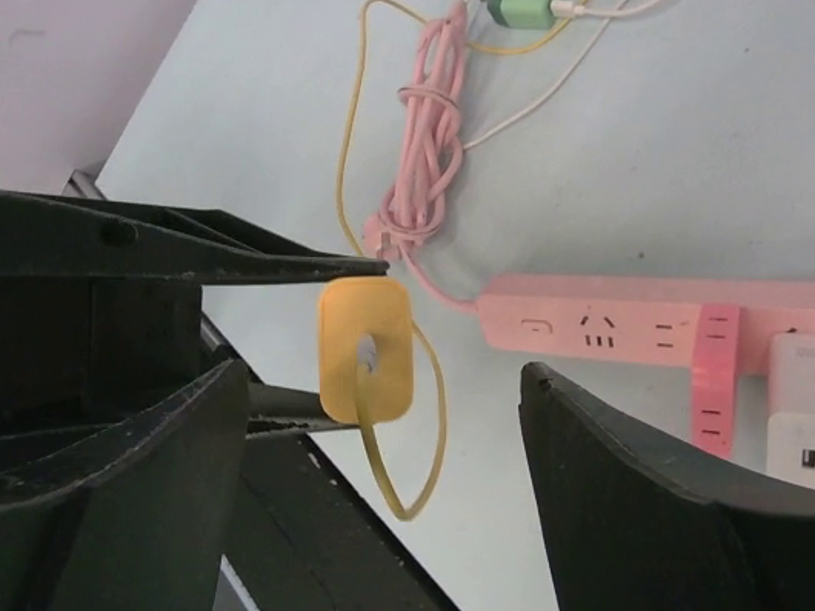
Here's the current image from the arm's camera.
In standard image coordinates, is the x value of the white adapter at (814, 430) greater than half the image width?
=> yes
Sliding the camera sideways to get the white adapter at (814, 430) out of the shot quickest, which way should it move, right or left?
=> left
